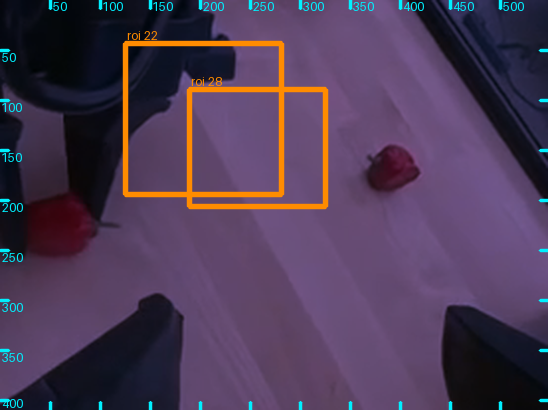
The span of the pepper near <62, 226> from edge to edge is 31 mm.
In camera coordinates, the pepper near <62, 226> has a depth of 299 mm.
